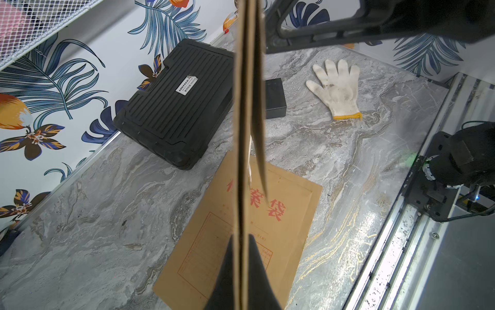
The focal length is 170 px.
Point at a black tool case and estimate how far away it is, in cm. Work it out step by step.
Location: (171, 117)
Edge pixels: (149, 150), (216, 47)
Size in the image = √((216 - 149)² + (150 - 47)²) = 123 px
Real size ≈ 34.9 cm
Distance = focal length · real size / size in the image = 170 · 34.9 / 123 = 48.2 cm
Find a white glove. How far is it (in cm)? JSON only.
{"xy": [337, 94], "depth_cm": 50.3}
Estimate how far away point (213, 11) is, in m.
0.642
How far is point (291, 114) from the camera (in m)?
0.506
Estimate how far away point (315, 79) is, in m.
0.545
